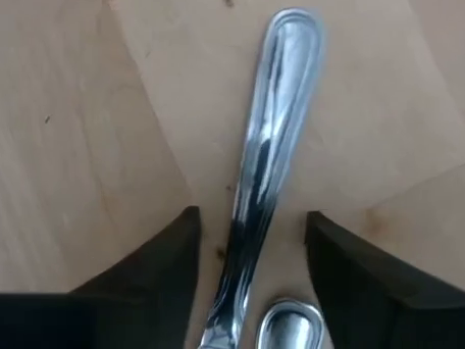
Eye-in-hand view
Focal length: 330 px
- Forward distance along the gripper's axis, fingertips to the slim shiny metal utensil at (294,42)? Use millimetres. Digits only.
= 16
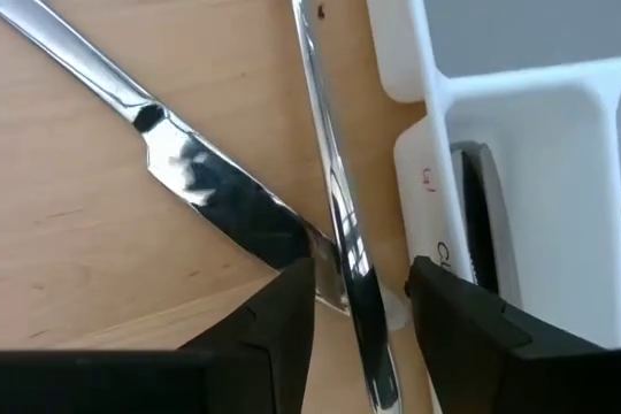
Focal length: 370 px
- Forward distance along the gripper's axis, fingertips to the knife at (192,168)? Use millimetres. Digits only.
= 14
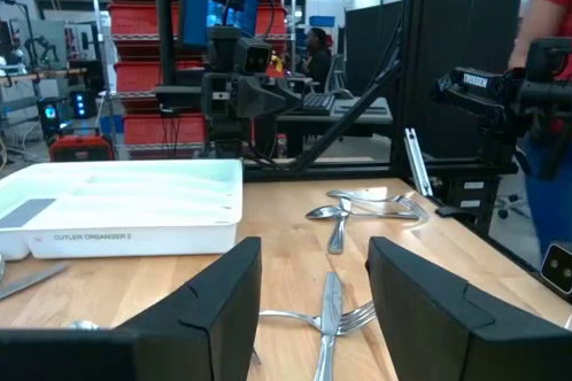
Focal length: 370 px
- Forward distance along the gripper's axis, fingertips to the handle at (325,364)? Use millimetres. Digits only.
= 142
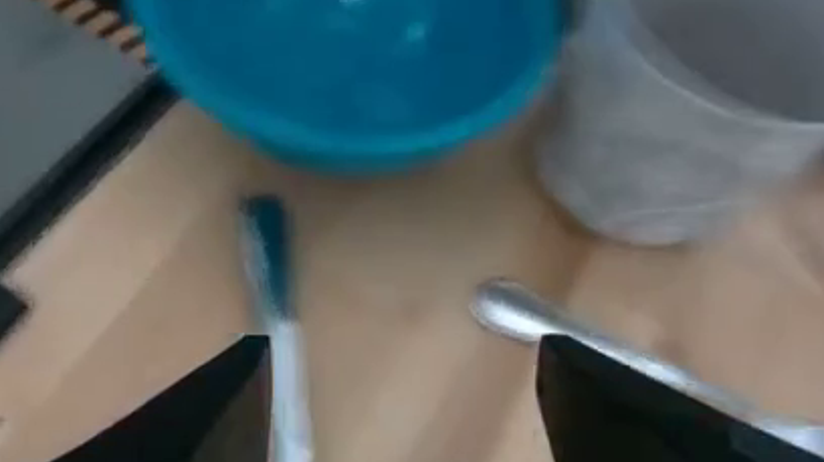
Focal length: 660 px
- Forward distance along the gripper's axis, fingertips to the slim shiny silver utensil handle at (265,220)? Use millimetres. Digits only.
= 140
